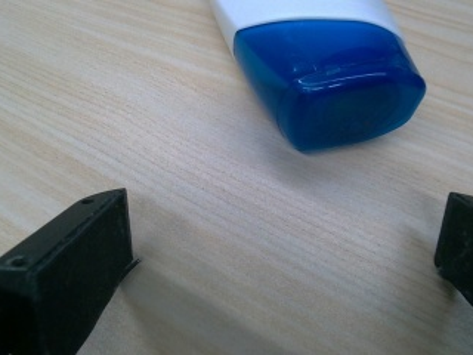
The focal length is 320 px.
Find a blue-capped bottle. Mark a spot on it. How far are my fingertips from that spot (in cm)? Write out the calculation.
Where the fingertips would meet: at (276, 196), depth ≈ 11.2 cm
Blue-capped bottle: at (320, 52), depth ≈ 9.2 cm
Ahead = object depth - fingertip depth = 9.2 - 11.2 = -2.0 cm
Right of the fingertips ≈ 1.1 cm
Down from the fingertips ≈ -4.2 cm
Distance = √(ahead² + right² + down²) = √((-2.0)² + 1.1² + (-4.2)²) = 4.8 cm
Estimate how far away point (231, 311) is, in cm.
9.0
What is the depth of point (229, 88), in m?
0.127
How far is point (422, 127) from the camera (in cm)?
11.9
